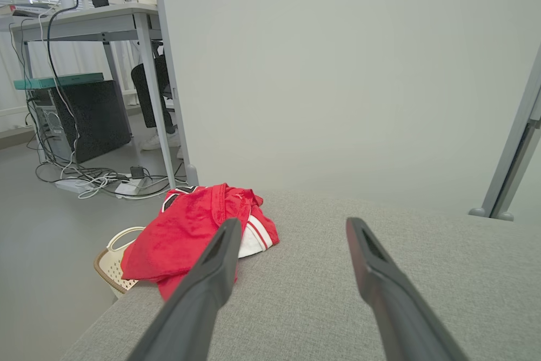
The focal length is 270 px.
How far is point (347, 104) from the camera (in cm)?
72.1
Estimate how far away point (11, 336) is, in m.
0.658
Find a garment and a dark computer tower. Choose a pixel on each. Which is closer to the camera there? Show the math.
Garment: pixel (164, 252), depth ≈ 30.8 cm
Dark computer tower: pixel (97, 106), depth ≈ 170.5 cm
Comparison: 30.8 < 170.5
Closer to the camera: garment
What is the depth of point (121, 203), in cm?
126.5
